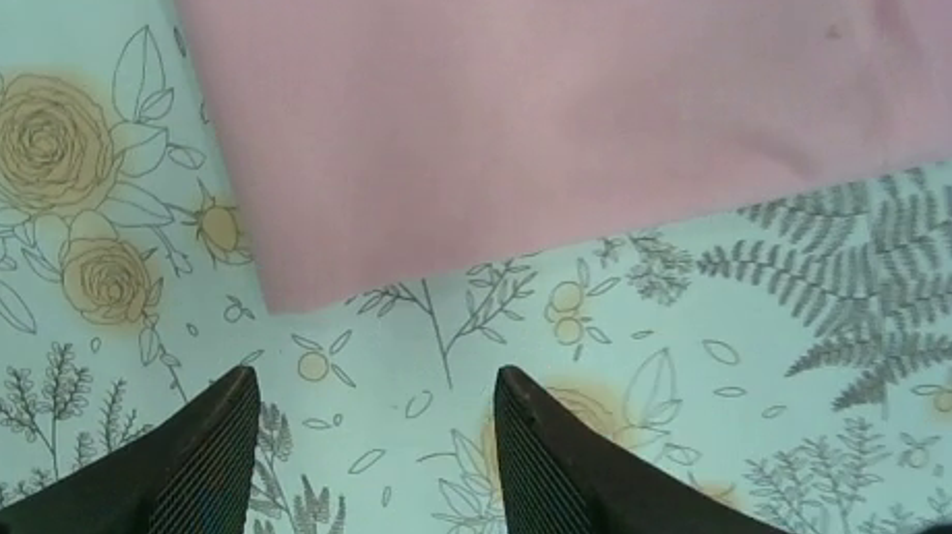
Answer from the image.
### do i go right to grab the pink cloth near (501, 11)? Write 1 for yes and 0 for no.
1

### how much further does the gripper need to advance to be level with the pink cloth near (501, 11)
110 mm

